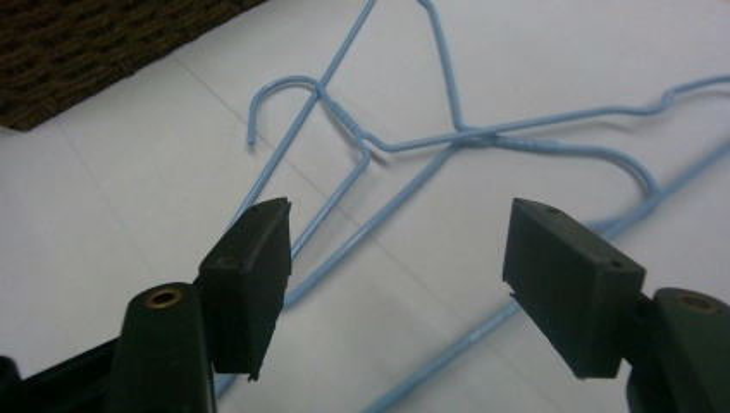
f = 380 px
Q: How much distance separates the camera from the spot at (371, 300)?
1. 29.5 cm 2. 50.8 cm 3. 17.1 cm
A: 3
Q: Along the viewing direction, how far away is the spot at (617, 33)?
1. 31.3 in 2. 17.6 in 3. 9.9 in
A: 3
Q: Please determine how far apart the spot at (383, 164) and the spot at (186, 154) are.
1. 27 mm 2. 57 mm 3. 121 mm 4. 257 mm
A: 3
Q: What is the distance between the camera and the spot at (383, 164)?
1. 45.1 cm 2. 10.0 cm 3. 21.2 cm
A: 3
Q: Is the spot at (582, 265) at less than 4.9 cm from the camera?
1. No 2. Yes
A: 1
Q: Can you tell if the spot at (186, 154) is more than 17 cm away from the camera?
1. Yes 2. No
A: 1
